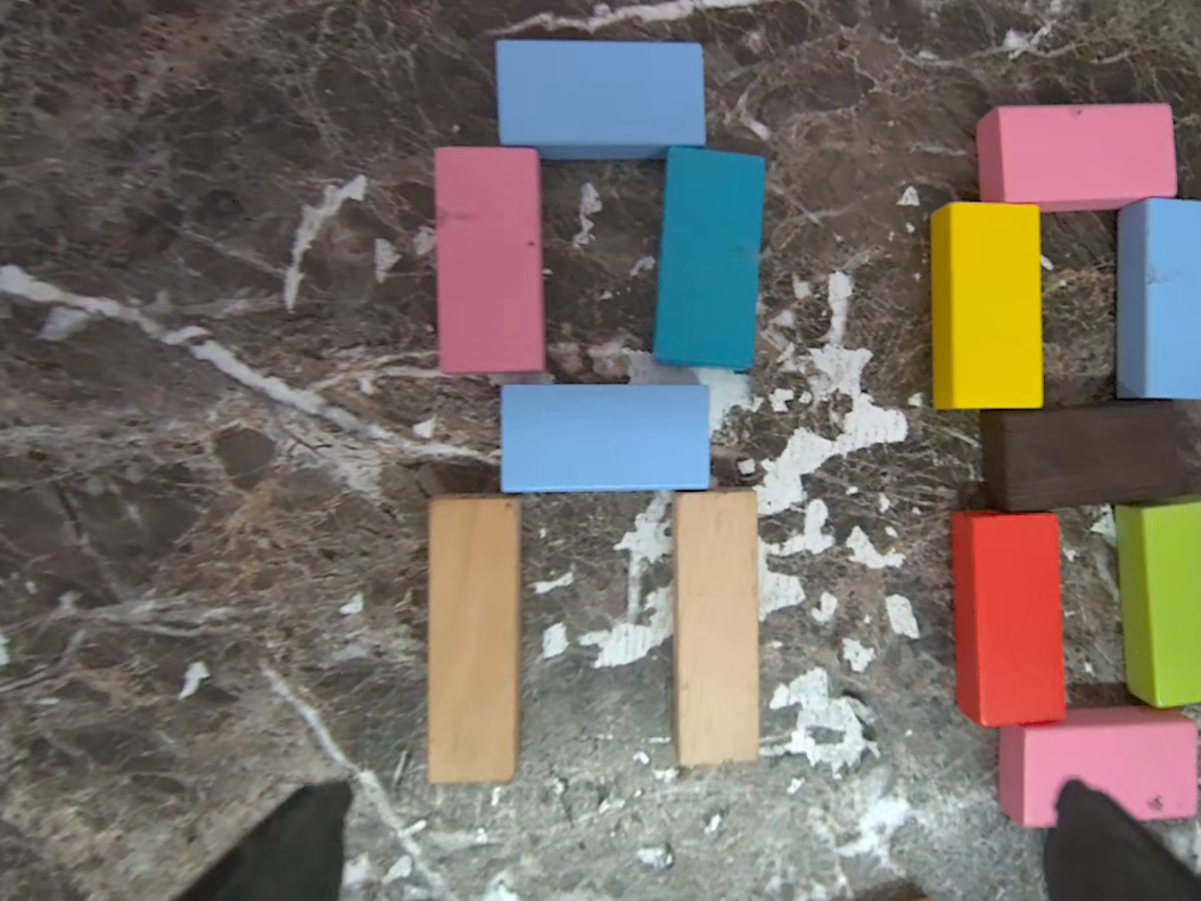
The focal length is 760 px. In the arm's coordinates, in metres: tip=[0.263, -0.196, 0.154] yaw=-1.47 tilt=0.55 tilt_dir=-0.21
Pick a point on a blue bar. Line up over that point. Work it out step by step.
Blue bar: at (582, 435)
Where the gripper would land: (611, 599)
Error right in the picture ≈ -0.010 m
Error up in the picture ≈ 0.047 m
Picture right, in the arm's axes = (cos(yaw), sin(yaw)) = (cos(-1.47), sin(-1.47)) = (0.101, -0.995)
Picture up, in the arm's axes = (-sin(yaw), cos(yaw)) = (0.995, 0.101)
Move = error right × picture right + error up × picture up = -0.010 × (0.101, -0.995) + 0.047 × (0.995, 0.101) = (0.046, 0.015) m
Goal = tip + move = (0.263, -0.196) + (0.046, 0.015) = (0.309, -0.181) m
Distance to move = √(0.046² + 0.015²) = 0.048 m
Already lined up (within 0.02 m)? 0.048 ≥ 0.02, so no
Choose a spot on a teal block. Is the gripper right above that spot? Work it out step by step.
Teal block: at (712, 183)
Where the gripper would land: (611, 599)
Error right in the picture ≈ 0.028 m
Error up in the picture ≈ 0.117 m
Picture right, in the arm's axes = (cos(yaw), sin(yaw)) = (cos(-1.47), sin(-1.47)) = (0.101, -0.995)
Picture up, in the arm's axes = (-sin(yaw), cos(yaw)) = (0.995, 0.101)
Move = error right × picture right + error up × picture up = 0.028 × (0.101, -0.995) + 0.117 × (0.995, 0.101) = (0.119, -0.016) m
Goal = tip + move = (0.263, -0.196) + (0.119, -0.016) = (0.382, -0.212) m
Distance to move = √(0.119² + (-0.016)²) = 0.120 m
Lined up (within 0.02 m)? 0.120 ≥ 0.02, so no
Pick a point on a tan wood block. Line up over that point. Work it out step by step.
Tan wood block: at (468, 521)
Where the gripper would land: (611, 599)
Error right in the picture ≈ -0.042 m
Error up in the picture ≈ 0.024 m
Picture right, in the arm's axes = (cos(yaw), sin(yaw)) = (cos(-1.47), sin(-1.47)) = (0.101, -0.995)
Picture up, in the arm's axes = (-sin(yaw), cos(yaw)) = (0.995, 0.101)
Move = error right × picture right + error up × picture up = -0.042 × (0.101, -0.995) + 0.024 × (0.995, 0.101) = (0.020, 0.044) m
Goal = tip + move = (0.263, -0.196) + (0.020, 0.044) = (0.283, -0.152) m
Distance to move = √(0.020² + 0.044²) = 0.048 m
Already lined up (within 0.02 m)? 0.048 ≥ 0.02, so no
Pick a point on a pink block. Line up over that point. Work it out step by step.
Pink block: at (1060, 155)
Where the gripper would land: (611, 599)
Error right in the picture ≈ 0.140 m
Error up in the picture ≈ 0.131 m
Picture right, in the arm's axes = (cos(yaw), sin(yaw)) = (cos(-1.47), sin(-1.47)) = (0.101, -0.995)
Picture up, in the arm's axes = (-sin(yaw), cos(yaw)) = (0.995, 0.101)
Move = error right × picture right + error up × picture up = 0.140 × (0.101, -0.995) + 0.131 × (0.995, 0.101) = (0.144, -0.126) m
Goal = tip + move = (0.263, -0.196) + (0.144, -0.126) = (0.407, -0.322) m
Distance to move = √(0.144² + (-0.126)²) = 0.191 m
Already lined up (within 0.02 m)? 0.191 ≥ 0.02, so no
